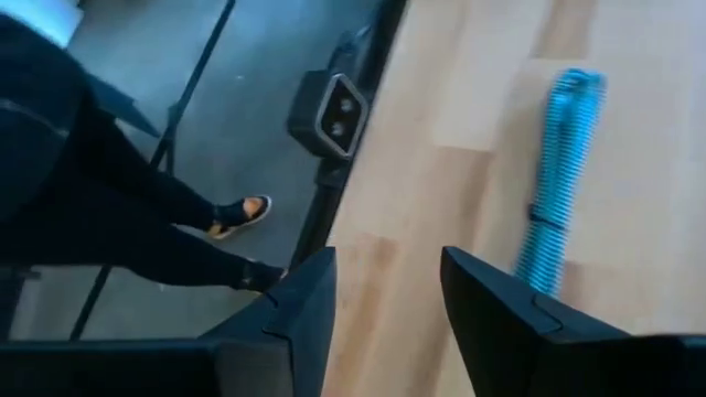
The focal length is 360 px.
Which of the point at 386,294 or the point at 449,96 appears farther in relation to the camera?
the point at 449,96

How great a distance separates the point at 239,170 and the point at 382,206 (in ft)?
4.48

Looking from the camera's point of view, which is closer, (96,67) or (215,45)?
(215,45)

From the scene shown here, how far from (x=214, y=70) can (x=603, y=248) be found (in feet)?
6.45

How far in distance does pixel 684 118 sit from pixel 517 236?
0.353ft

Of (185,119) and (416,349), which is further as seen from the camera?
(185,119)

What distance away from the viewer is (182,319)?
1.38 metres

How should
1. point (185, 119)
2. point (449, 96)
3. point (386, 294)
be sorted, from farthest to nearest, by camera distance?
1. point (185, 119)
2. point (449, 96)
3. point (386, 294)

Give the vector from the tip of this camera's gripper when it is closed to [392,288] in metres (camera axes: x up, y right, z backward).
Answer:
(-0.037, 0.010, -0.115)

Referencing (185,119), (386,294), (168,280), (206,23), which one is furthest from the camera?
(206,23)

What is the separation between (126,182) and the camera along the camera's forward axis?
0.98m

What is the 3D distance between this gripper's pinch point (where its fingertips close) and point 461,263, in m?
0.02

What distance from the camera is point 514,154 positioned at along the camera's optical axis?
22.0 cm

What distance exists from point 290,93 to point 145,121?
0.80 metres

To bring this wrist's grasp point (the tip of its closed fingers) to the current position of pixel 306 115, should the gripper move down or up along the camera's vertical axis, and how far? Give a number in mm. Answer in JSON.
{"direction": "up", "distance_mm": 71}

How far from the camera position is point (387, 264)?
0.23 metres

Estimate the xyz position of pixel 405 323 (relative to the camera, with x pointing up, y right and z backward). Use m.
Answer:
(-0.074, 0.028, -0.213)

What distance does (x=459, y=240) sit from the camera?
8.54 inches

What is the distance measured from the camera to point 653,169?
0.19 m

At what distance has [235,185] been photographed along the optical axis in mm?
1482

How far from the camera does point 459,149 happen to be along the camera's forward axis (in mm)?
236

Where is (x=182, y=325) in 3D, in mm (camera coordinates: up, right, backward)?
(-488, -682, -1366)

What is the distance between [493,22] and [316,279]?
254 millimetres

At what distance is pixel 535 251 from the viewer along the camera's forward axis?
186 millimetres

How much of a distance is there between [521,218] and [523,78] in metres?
0.10

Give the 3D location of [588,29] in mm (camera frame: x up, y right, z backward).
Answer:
(110, 148, -228)

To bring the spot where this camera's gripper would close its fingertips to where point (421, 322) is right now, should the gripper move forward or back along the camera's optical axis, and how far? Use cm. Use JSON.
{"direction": "forward", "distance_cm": 10.1}
